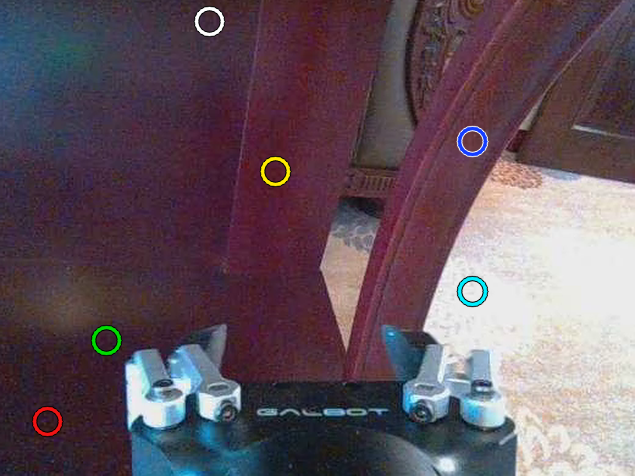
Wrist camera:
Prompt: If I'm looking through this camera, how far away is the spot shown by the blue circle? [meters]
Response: 0.381 m

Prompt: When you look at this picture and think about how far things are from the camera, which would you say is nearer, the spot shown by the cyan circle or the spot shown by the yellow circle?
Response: The spot shown by the yellow circle

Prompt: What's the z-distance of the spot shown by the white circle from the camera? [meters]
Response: 0.614 m

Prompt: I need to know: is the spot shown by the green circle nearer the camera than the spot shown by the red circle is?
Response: No

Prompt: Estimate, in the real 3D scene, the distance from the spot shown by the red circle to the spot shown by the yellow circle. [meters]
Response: 0.464 m

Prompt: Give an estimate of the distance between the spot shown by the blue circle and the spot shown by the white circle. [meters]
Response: 0.409 m

